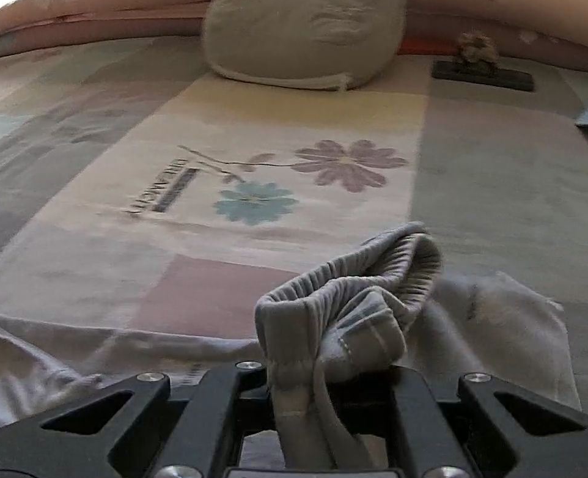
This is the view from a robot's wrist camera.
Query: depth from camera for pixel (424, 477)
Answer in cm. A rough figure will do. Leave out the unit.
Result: 5
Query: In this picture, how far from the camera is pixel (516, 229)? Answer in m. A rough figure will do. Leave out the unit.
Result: 0.35
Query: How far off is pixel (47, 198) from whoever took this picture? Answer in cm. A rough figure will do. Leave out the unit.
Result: 42
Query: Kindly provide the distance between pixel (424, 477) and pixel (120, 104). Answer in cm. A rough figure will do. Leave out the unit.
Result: 65
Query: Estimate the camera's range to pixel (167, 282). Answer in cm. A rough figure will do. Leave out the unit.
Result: 33
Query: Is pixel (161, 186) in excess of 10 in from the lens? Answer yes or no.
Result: yes
